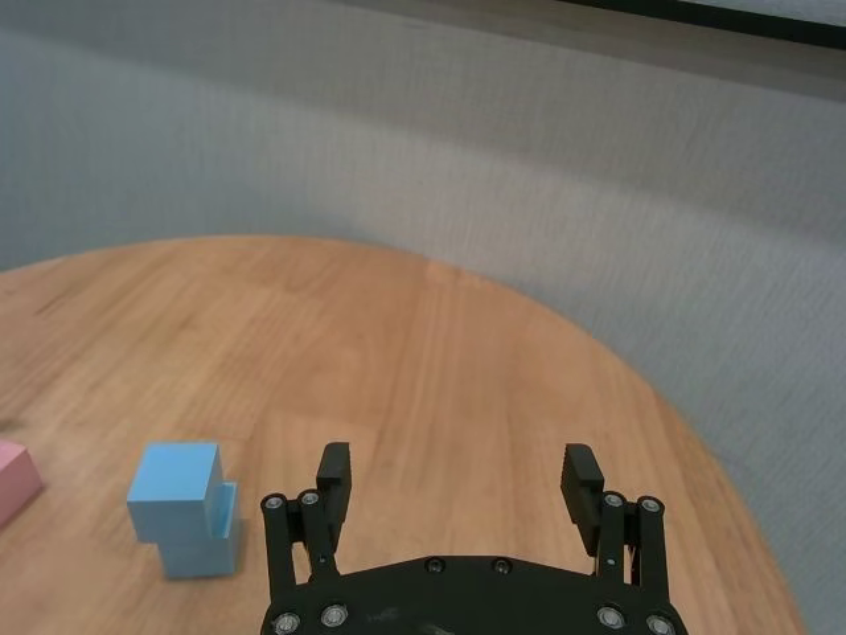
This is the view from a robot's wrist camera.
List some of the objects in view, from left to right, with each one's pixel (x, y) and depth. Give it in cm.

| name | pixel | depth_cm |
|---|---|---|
| pink block | [20, 479] | 25.4 |
| blue block | [175, 492] | 21.0 |
| blue block | [217, 554] | 23.5 |

